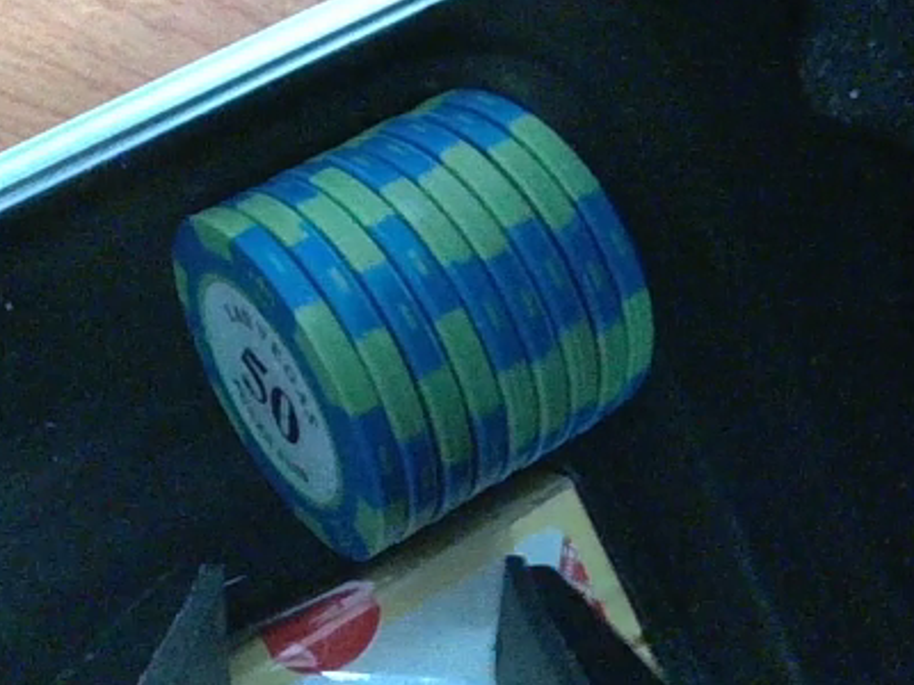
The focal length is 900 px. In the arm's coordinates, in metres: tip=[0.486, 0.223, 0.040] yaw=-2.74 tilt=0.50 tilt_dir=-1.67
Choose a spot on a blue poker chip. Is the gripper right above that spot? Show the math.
Blue poker chip: pixel (291, 382)
Spot straight below the gripper: (354, 604)
Error right in the picture ≈ -0.009 m
Error up in the picture ≈ 0.025 m
Picture right, in the arm's axes = (cos(yaw), sin(yaw)) = (cos(-2.74), sin(-2.74)) = (-0.920, -0.391)
Picture up, in the arm's axes = (-sin(yaw), cos(yaw)) = (0.391, -0.920)
Move = error right × picture right + error up × picture up = -0.009 × (-0.920, -0.391) + 0.025 × (0.391, -0.920) = (0.018, -0.019) m
Goal = tip + move = (0.486, 0.223) + (0.018, -0.019) = (0.504, 0.204) m
Length of the move = √(0.018² + (-0.019)²) = 0.026 m
Lined up (within 0.02 m)? 0.026 ≥ 0.02, so no
